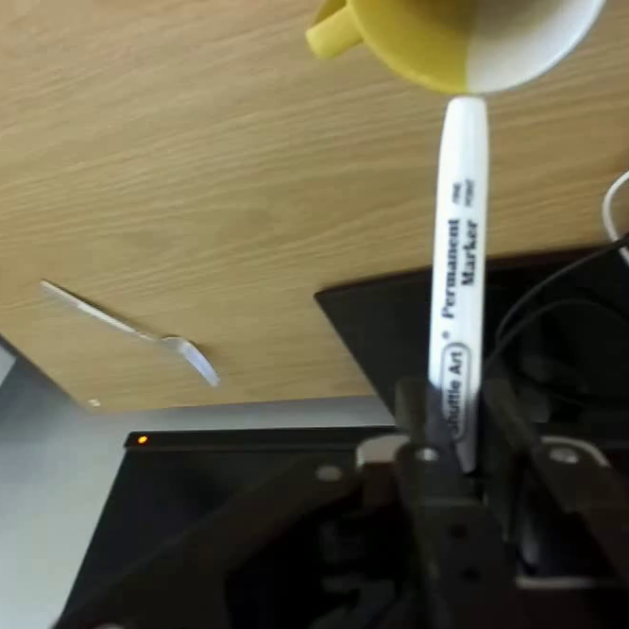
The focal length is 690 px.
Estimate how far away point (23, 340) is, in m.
0.796
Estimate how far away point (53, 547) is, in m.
0.944
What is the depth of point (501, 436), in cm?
14.5
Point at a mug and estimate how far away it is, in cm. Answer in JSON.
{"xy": [462, 45], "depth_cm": 31.8}
